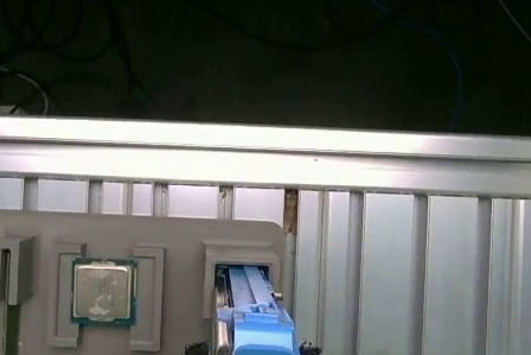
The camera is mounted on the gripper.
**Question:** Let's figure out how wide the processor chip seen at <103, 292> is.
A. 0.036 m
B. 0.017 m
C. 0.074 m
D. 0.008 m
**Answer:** A

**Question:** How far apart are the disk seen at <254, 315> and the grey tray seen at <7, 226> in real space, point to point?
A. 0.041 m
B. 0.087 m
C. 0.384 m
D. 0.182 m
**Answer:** D

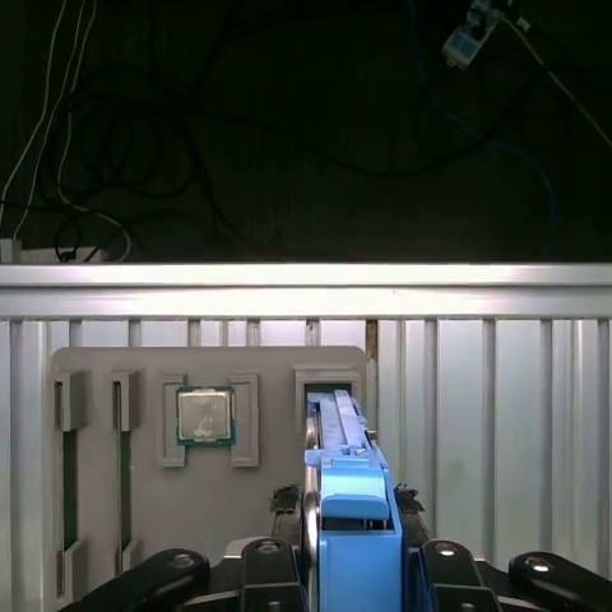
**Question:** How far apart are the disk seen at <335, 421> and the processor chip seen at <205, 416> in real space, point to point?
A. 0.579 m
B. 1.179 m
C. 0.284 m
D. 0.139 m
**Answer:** D

